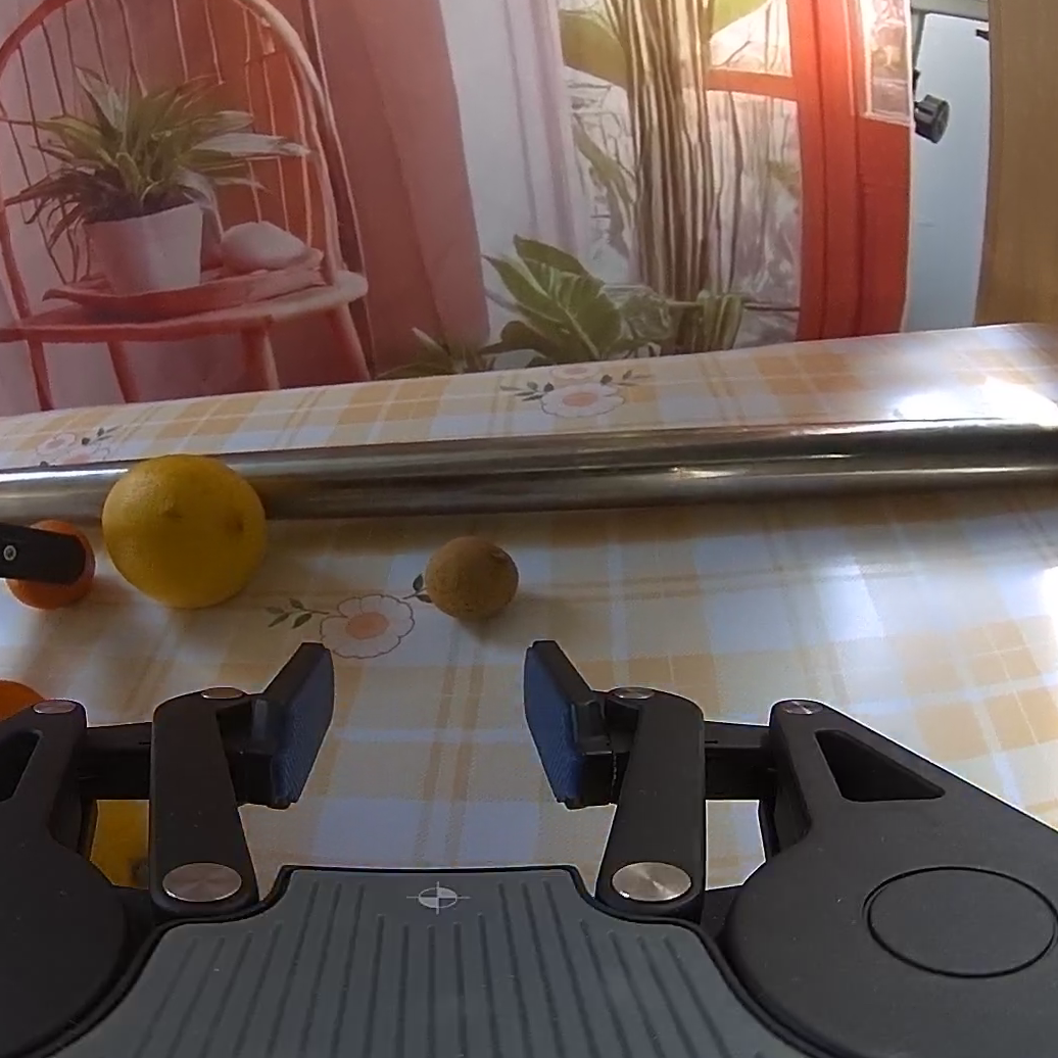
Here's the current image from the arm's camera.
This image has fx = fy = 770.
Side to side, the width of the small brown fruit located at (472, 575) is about 2.9 cm.
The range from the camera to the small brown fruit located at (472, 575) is 23.0 cm.
